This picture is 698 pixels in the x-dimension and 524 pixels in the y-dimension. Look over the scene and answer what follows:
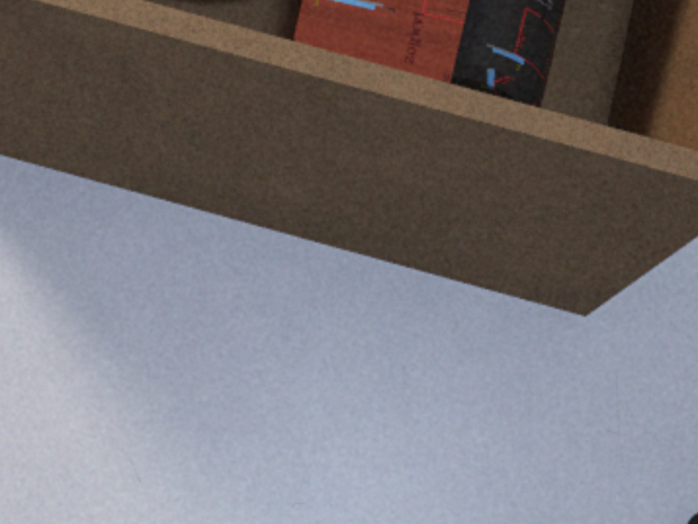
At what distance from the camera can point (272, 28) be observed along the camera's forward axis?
672 millimetres

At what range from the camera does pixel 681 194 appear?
44.9cm

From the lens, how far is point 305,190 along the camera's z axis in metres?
0.561

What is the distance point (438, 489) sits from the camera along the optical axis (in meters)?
0.612

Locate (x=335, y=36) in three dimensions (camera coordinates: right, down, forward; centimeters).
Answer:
(-0.7, -10.7, 52.6)

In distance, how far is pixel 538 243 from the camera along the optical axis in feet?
1.795

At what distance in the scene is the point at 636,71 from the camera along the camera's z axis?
2.087ft

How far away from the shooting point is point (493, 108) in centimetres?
43.3

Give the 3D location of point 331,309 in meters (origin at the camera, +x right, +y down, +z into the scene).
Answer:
(-0.010, 0.027, 0.633)

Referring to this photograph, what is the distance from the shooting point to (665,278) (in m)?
0.655

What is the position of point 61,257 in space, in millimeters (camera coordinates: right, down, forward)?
(-164, -3, 626)

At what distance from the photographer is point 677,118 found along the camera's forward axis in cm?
52.6
